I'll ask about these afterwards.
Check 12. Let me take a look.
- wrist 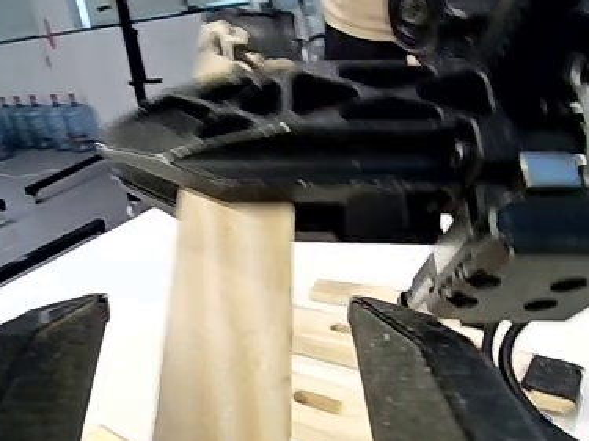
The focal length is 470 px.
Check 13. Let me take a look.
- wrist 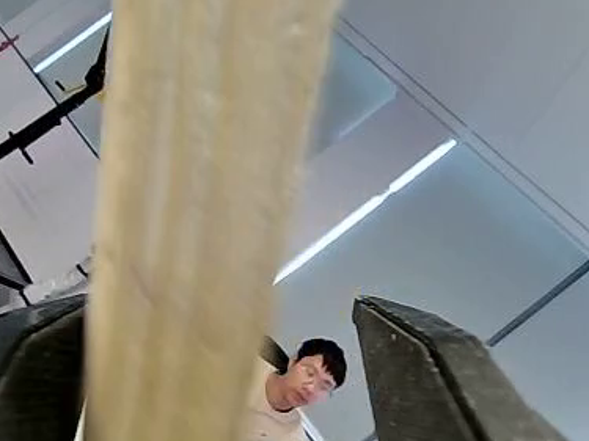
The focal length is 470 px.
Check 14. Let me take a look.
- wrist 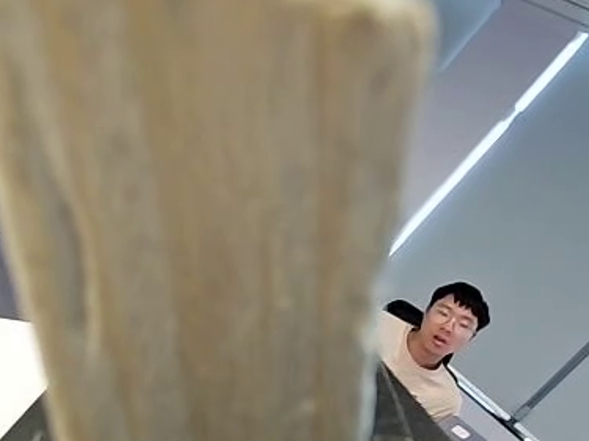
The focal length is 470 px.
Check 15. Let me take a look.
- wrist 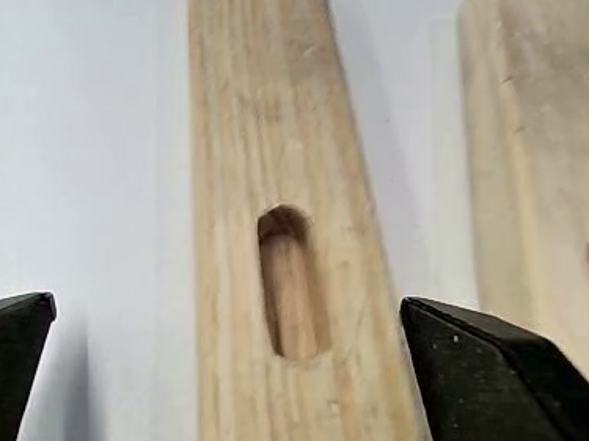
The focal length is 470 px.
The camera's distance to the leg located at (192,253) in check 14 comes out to 2 inches.
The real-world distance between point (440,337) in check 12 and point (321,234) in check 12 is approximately 2 inches.
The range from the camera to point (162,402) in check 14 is 2 inches.
